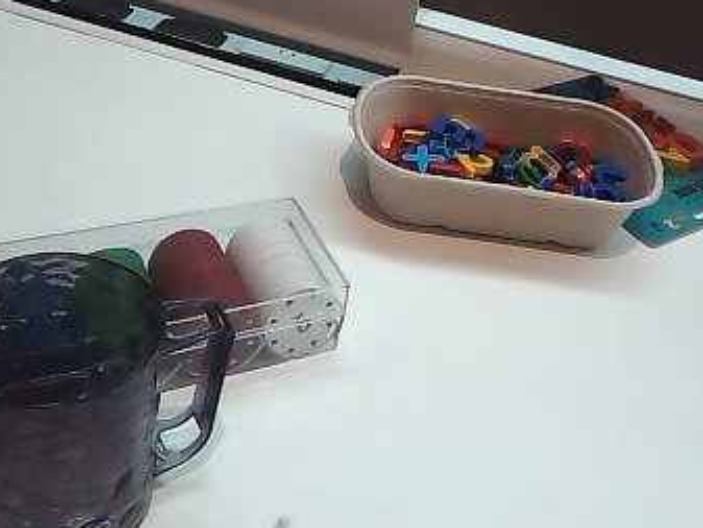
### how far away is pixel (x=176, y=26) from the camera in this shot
~71.7 cm

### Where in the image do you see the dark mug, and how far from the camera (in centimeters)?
(x=67, y=408), 31.3 cm

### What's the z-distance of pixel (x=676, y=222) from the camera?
~61.2 cm

